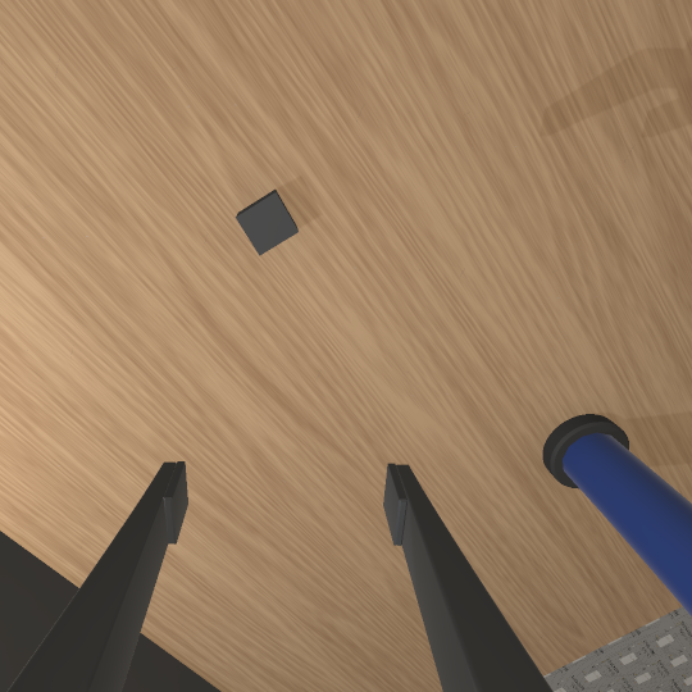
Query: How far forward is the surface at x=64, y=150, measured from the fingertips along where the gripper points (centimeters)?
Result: 32.7 cm or so.
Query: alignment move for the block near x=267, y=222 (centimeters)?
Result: The move is 1.9 cm to the left and 3.9 cm up.
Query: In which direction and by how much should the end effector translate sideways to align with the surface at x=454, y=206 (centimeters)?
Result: Around 15.3 cm to the right.
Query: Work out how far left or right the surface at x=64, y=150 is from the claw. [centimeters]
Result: Approximately 19.2 cm to the left.
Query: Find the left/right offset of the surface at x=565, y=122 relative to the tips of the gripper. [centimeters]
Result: 24.4 cm to the right, more or less.
